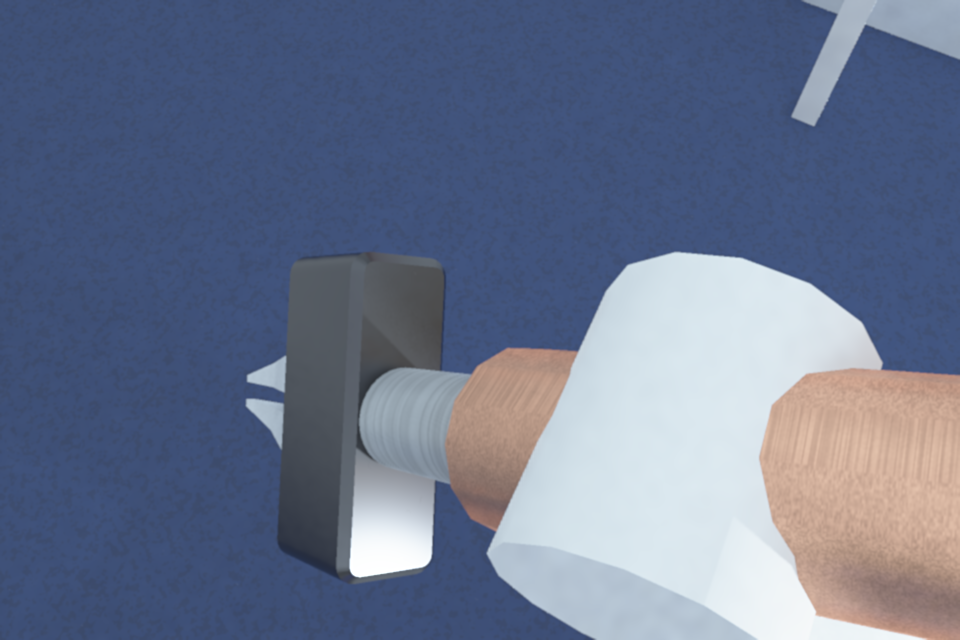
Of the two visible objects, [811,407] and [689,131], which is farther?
[689,131]

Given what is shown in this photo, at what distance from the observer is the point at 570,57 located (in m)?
2.049

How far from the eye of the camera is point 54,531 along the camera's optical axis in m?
1.513

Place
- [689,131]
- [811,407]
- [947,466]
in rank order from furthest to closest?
[689,131], [811,407], [947,466]

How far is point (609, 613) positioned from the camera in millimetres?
231

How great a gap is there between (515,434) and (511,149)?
5.607ft

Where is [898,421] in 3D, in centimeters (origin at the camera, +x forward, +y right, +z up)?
(19.7, 9.2, -2.2)

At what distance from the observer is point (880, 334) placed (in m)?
1.706

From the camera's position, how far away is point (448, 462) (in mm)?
281

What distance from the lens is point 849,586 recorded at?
7.81 inches

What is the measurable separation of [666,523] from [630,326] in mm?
57

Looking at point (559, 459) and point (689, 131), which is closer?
point (559, 459)

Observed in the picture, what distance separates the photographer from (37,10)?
83.12 inches

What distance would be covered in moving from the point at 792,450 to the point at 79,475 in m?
1.579

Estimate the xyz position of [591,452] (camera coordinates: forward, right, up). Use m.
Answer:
(0.214, 0.027, -0.032)

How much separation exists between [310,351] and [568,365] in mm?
143

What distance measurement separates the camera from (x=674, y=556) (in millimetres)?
195

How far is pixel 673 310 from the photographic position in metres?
0.230

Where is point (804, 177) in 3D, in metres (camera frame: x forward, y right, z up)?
(1.887, 0.685, 0.301)

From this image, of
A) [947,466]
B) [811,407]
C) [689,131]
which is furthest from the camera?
[689,131]

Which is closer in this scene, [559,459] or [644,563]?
[644,563]

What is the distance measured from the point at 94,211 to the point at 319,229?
0.467 m

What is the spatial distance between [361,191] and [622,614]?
1695mm
